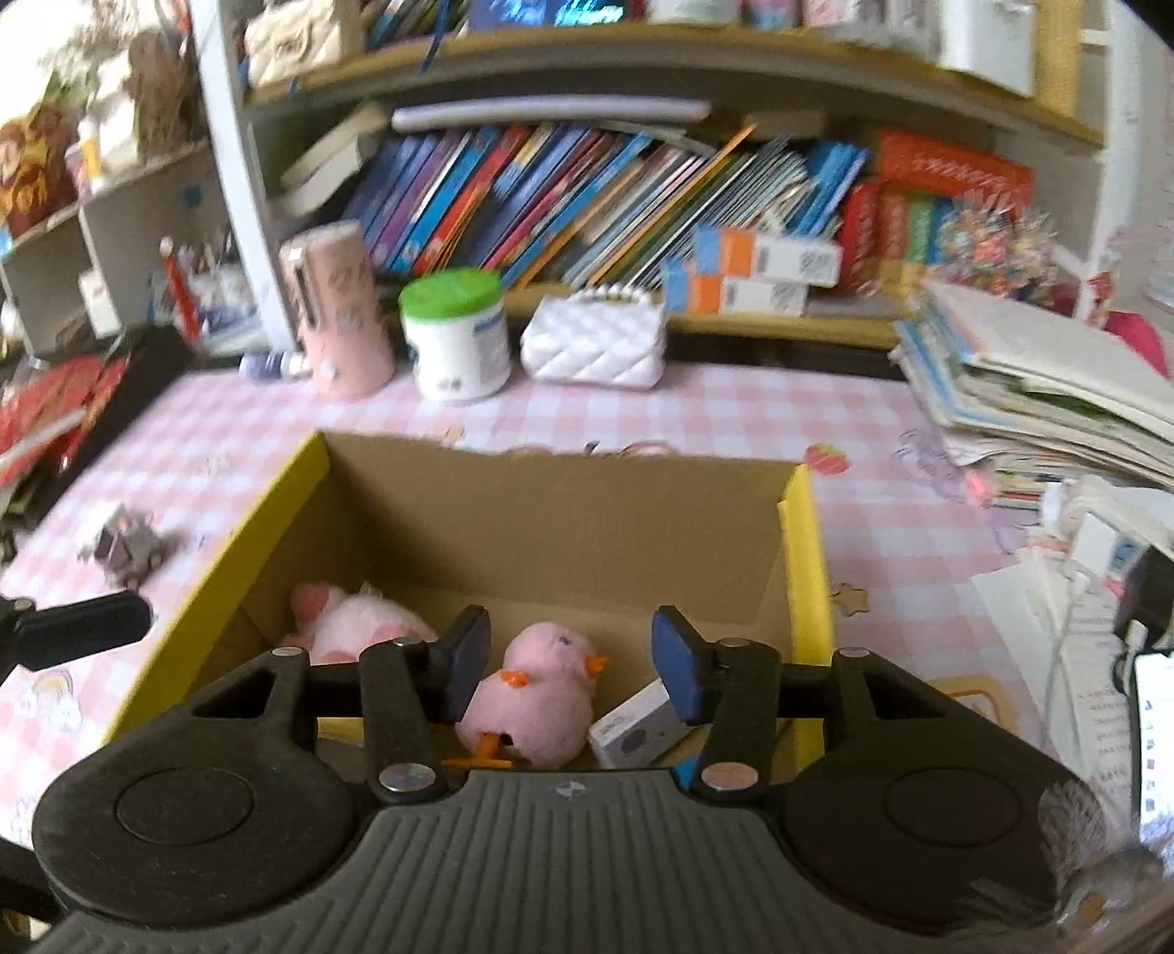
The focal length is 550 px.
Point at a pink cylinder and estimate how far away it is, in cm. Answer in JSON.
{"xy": [334, 307], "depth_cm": 45.5}
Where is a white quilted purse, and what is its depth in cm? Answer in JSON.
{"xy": [592, 346], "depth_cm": 46.1}
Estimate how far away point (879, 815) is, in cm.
4.6
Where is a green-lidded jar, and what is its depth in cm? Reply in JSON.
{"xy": [453, 334], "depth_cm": 44.4}
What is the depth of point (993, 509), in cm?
34.3
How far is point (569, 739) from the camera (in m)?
0.220
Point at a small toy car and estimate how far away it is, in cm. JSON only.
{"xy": [129, 542], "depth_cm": 33.0}
